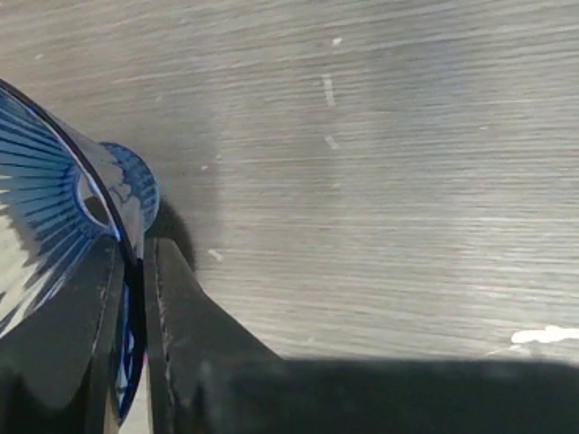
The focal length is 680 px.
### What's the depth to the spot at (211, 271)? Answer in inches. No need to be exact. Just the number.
16

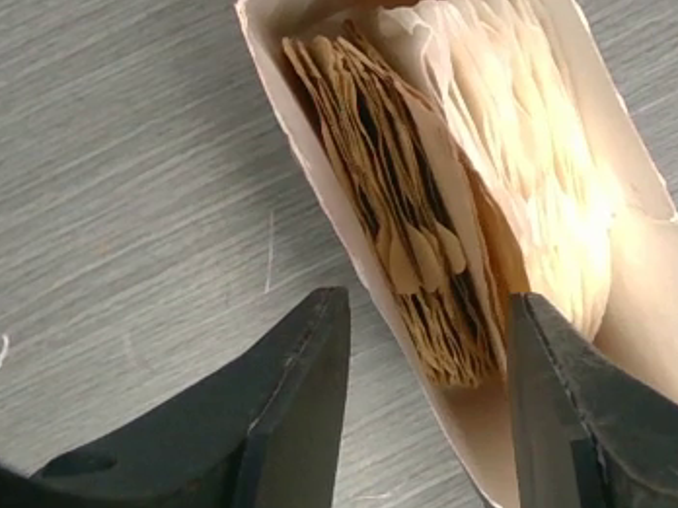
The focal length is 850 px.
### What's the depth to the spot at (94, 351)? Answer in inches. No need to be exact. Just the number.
12

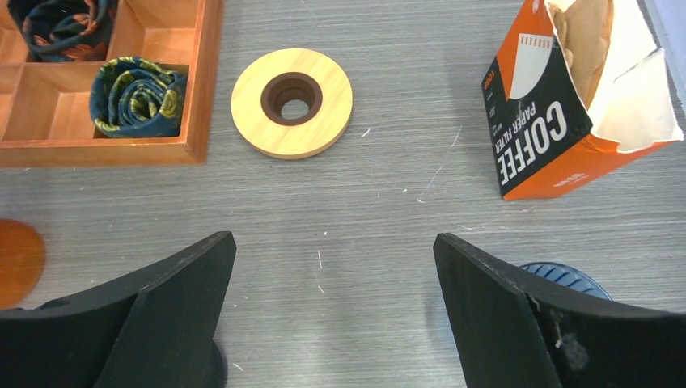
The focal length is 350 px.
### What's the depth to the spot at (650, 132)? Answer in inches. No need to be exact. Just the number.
8

